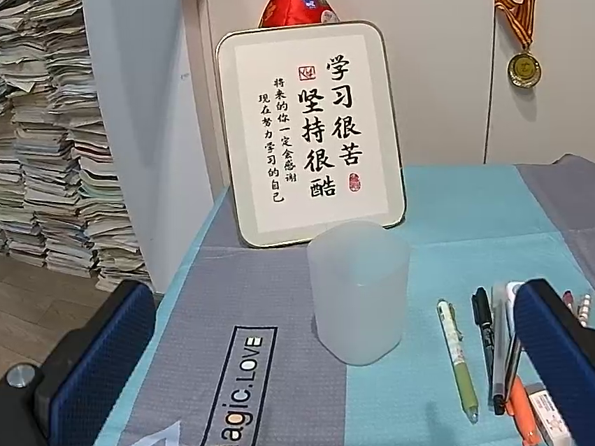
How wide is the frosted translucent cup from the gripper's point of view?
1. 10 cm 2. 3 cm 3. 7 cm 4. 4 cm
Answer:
3
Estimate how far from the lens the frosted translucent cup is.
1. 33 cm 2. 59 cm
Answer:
1
